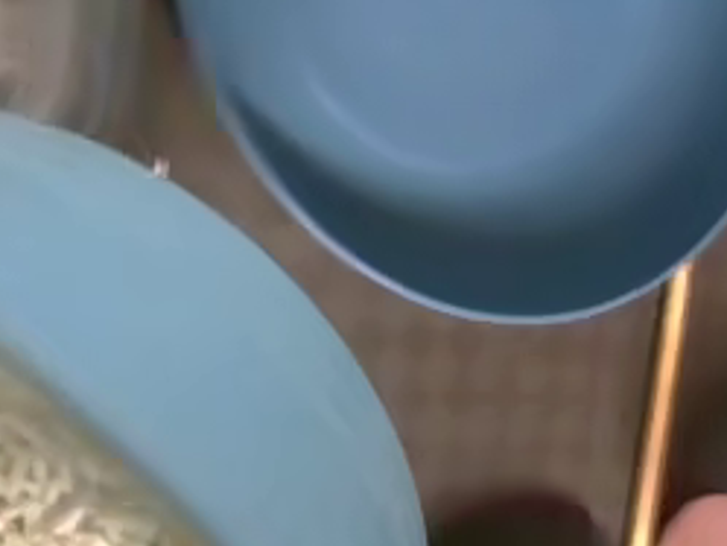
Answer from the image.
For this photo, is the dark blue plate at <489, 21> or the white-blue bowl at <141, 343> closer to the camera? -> white-blue bowl
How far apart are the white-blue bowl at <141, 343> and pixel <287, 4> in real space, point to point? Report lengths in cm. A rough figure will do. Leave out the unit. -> 21
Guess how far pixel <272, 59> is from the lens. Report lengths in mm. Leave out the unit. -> 268
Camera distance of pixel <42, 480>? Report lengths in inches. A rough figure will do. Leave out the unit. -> 4
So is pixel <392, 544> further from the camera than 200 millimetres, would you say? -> No.
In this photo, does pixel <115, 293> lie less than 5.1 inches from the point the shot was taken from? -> Yes.
